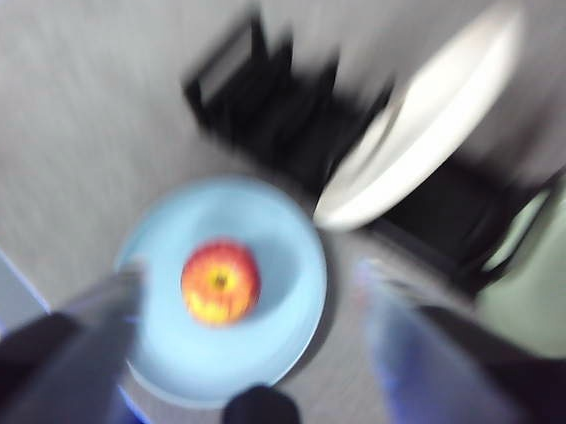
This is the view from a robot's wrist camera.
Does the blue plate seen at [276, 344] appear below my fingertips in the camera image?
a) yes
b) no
a)

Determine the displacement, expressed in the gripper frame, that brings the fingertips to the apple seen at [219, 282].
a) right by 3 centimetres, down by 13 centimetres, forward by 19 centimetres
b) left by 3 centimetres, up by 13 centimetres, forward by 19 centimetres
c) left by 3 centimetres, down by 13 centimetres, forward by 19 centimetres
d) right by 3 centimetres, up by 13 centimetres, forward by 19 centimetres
c)

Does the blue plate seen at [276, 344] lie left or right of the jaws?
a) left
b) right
b)

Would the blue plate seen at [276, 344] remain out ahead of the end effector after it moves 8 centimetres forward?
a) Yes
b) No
a)

